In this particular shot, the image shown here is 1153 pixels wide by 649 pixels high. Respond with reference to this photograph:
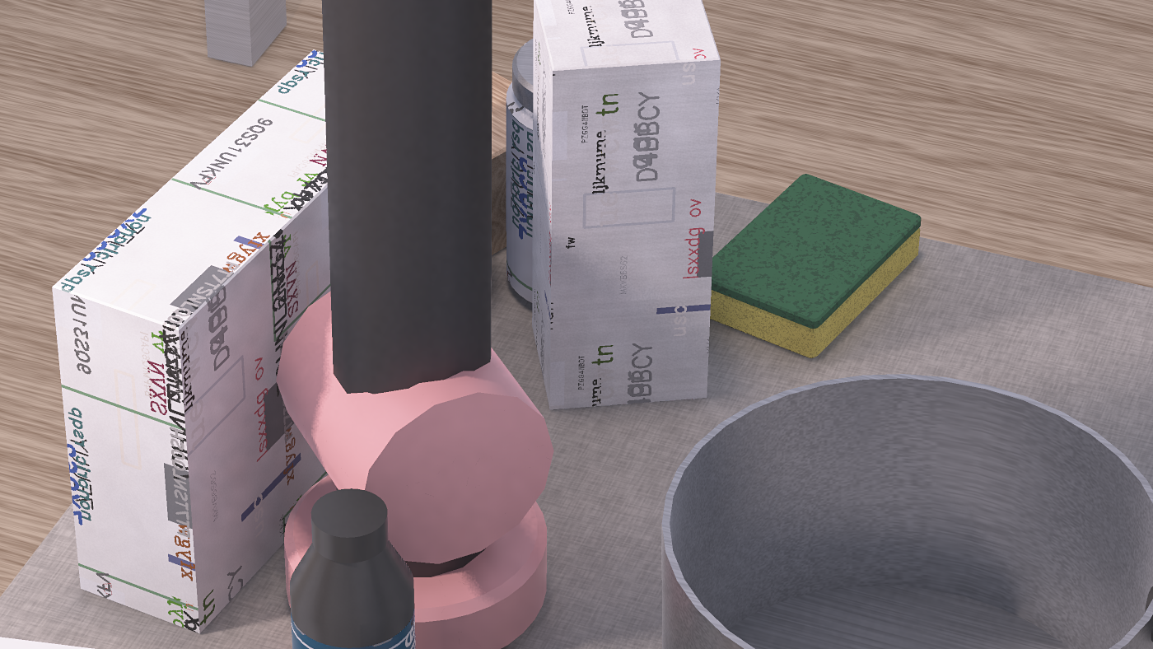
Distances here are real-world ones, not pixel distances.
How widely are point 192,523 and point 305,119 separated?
0.187 metres

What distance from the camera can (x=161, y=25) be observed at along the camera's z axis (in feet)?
11.738

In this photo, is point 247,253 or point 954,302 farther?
point 954,302

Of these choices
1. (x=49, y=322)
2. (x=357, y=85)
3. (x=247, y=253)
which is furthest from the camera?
(x=49, y=322)

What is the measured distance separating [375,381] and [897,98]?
208.3cm

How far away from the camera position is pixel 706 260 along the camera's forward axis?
162.2 cm

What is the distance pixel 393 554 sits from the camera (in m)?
1.426

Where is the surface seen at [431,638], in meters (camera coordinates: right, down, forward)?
(-0.061, 0.131, 1.504)

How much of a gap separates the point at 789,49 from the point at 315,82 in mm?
2005

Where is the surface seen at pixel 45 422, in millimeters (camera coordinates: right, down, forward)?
(-452, 84, 3070)

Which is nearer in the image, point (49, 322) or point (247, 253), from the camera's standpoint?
point (247, 253)

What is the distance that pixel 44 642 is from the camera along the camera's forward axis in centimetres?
147.3

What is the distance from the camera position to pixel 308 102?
61.80 inches

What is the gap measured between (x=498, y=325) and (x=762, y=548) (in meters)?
0.240

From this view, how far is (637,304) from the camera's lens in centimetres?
163.1

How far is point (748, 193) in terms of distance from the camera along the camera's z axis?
335.5cm

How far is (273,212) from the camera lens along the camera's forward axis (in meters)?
1.503

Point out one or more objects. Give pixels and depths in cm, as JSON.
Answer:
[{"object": "sponge", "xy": [810, 264], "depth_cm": 171.4}, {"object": "box", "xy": [197, 364], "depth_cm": 146.1}]
